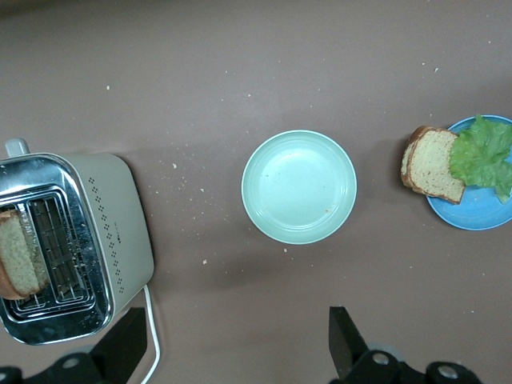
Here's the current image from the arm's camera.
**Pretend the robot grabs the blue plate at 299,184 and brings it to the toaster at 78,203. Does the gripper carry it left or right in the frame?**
left

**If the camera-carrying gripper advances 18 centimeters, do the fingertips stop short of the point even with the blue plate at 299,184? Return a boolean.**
true

